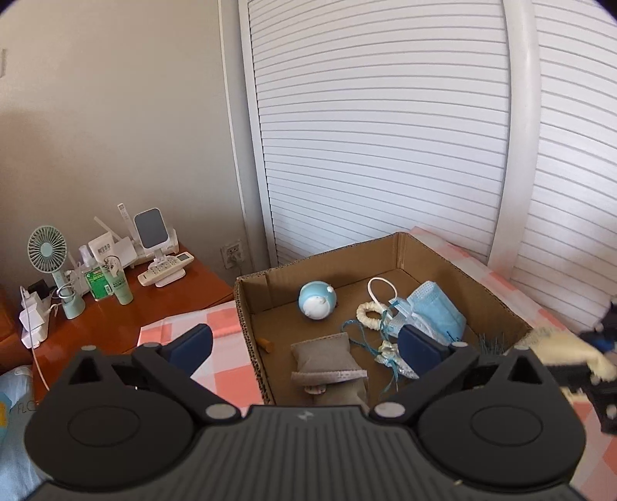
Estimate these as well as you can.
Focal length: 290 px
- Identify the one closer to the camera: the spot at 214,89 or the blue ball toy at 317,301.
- Going with the blue ball toy at 317,301.
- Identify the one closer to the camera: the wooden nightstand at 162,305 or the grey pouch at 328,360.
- Going with the grey pouch.
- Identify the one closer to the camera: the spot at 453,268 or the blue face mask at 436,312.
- Going with the blue face mask at 436,312.
